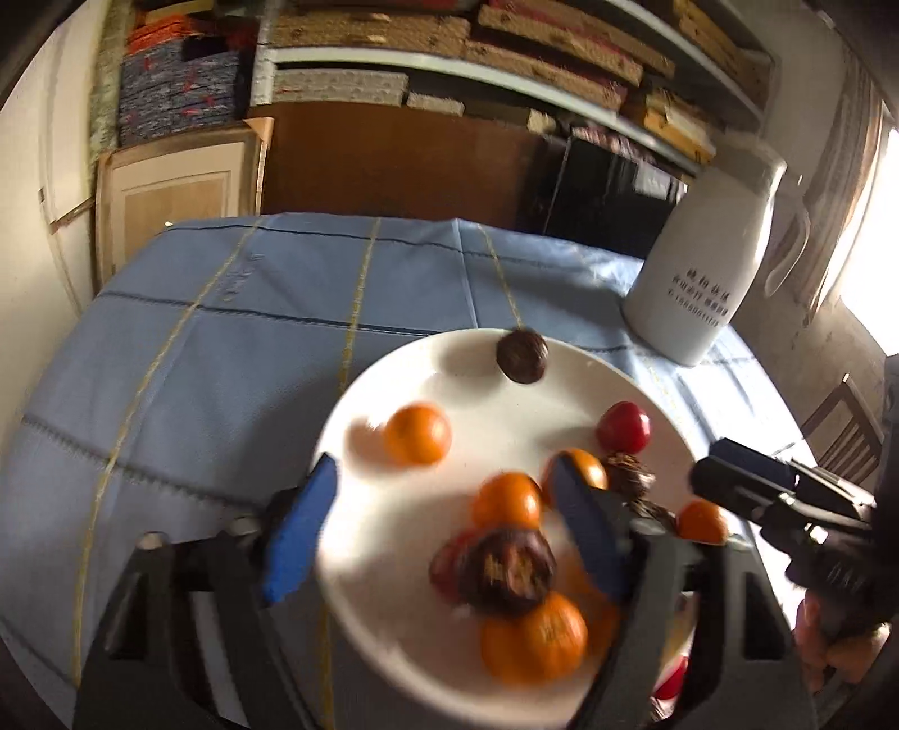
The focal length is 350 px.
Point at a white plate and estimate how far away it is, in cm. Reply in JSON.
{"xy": [391, 518], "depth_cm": 16.6}
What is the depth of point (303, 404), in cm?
21.3
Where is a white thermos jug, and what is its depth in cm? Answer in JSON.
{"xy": [703, 262], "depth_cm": 28.5}
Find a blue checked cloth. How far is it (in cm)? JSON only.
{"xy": [235, 404], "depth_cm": 19.8}
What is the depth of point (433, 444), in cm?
17.1
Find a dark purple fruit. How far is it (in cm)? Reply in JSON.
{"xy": [522, 353], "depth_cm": 22.8}
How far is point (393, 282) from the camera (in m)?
0.335
